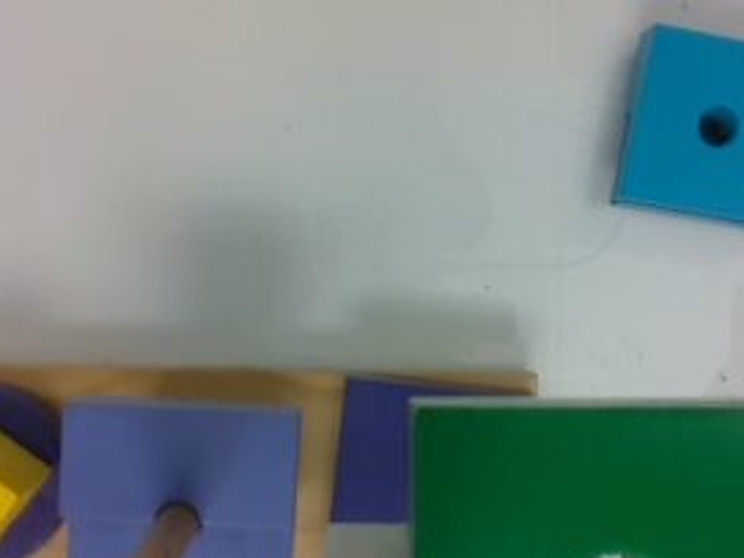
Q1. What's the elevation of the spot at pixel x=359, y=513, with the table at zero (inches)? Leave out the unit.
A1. 1.2

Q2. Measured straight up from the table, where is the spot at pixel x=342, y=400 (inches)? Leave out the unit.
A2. 0.8

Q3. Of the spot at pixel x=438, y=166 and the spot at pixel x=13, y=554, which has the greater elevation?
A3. spot at pixel x=13, y=554

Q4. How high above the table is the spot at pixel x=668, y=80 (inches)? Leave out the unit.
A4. 1.0

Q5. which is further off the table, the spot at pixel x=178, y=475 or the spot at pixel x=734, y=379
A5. spot at pixel x=178, y=475

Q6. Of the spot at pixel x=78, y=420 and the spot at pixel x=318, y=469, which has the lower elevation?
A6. spot at pixel x=318, y=469

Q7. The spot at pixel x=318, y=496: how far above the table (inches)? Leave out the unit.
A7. 0.8

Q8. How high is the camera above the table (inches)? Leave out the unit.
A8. 14.5

